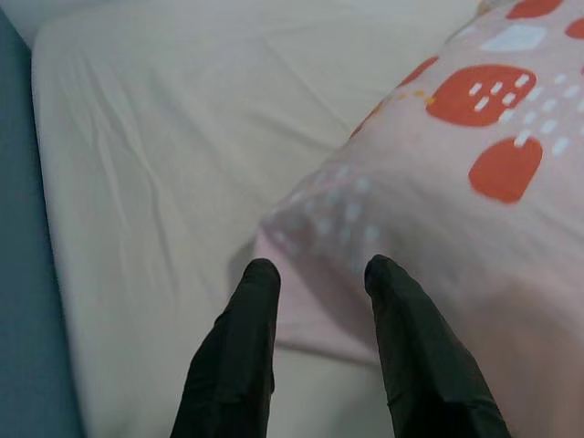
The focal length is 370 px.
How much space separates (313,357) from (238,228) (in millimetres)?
158

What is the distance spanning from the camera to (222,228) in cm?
41.8

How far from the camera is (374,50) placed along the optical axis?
58.8 cm

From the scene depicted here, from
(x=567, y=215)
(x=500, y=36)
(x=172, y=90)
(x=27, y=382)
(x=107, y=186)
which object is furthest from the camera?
(x=172, y=90)

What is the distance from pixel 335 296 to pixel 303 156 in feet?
0.68

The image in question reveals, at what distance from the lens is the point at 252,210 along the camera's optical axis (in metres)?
0.43

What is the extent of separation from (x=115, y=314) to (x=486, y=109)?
0.38 m

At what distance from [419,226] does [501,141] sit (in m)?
0.09

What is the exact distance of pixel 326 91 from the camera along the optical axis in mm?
537

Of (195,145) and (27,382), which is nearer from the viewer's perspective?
(27,382)

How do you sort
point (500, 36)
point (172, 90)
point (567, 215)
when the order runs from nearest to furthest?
point (567, 215), point (500, 36), point (172, 90)

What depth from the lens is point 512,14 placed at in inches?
15.48

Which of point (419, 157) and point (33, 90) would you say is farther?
point (33, 90)

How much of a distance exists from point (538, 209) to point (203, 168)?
0.36m

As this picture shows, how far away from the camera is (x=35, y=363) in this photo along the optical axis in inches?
12.59

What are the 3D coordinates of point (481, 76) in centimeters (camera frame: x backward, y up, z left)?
(-31.7, 12.1, -15.7)

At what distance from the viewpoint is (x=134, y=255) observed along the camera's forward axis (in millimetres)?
405

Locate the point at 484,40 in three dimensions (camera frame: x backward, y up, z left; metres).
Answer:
(-0.367, 0.175, -0.186)

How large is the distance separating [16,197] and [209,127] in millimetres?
233

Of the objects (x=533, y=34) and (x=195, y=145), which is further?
(x=195, y=145)

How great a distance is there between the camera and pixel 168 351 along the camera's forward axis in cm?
34.8

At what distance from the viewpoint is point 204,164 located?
47.1 centimetres

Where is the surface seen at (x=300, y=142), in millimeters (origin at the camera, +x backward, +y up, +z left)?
(-484, 99, -8)
